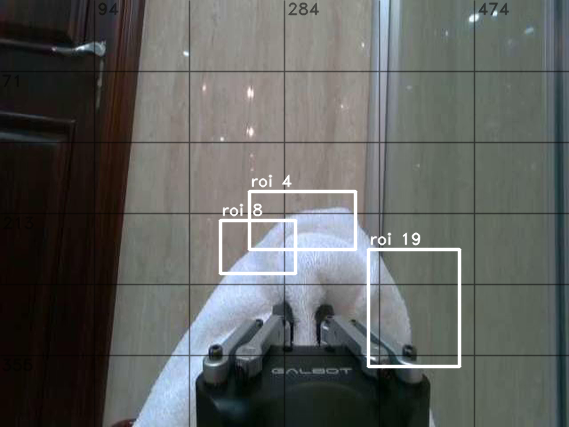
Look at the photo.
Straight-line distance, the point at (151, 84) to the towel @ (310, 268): twenty-two inches.
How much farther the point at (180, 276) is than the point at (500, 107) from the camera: eleven inches.
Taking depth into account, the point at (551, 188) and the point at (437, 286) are seven inches apart.
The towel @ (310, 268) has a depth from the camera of eight inches.
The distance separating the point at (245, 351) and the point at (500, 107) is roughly thirteen inches.
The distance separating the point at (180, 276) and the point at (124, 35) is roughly sixteen inches.
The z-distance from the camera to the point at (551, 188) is ten inches.
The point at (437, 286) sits fifteen inches from the camera.
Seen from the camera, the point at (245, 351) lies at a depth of five inches.
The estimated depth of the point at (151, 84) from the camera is twenty-four inches.
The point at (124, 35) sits twenty-four inches from the camera.
